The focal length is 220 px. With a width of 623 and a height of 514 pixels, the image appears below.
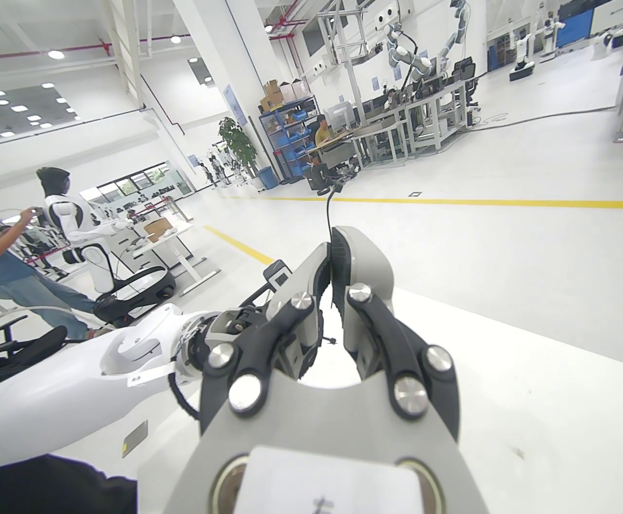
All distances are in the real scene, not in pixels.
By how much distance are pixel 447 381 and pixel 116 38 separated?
26.296 ft

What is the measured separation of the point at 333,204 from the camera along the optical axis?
3.304 m

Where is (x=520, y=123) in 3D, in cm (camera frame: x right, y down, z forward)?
(282.7, -173.6, 323.0)

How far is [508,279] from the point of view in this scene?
124.2 cm

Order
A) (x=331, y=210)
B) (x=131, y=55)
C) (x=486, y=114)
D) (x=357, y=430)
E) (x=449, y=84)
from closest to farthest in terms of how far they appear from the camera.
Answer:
1. (x=357, y=430)
2. (x=331, y=210)
3. (x=449, y=84)
4. (x=486, y=114)
5. (x=131, y=55)

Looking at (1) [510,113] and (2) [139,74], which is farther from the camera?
(2) [139,74]

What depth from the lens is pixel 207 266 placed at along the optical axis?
117.05 inches

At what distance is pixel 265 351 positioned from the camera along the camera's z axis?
0.069 metres

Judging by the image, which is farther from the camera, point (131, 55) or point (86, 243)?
point (131, 55)

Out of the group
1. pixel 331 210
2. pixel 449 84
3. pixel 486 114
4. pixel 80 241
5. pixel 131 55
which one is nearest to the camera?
pixel 80 241

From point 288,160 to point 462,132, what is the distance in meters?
3.653

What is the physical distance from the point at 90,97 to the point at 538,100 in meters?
9.555

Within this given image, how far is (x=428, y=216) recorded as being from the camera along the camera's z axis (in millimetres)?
2076

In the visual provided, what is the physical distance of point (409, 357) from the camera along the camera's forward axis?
66 mm

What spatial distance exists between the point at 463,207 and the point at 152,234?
3136 mm

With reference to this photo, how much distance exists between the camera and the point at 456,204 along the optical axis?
207.0cm

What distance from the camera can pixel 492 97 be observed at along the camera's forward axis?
490.0cm

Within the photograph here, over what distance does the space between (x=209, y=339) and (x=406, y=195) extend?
8.861 feet

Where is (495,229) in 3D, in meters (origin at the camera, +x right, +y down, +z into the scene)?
(1.235, -0.085, 1.619)

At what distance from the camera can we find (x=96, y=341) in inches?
11.73

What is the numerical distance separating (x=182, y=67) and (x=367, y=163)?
5875 millimetres

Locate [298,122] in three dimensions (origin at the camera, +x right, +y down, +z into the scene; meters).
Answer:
(-0.729, -2.663, 4.891)

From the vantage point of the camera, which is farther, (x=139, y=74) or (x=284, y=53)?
(x=284, y=53)
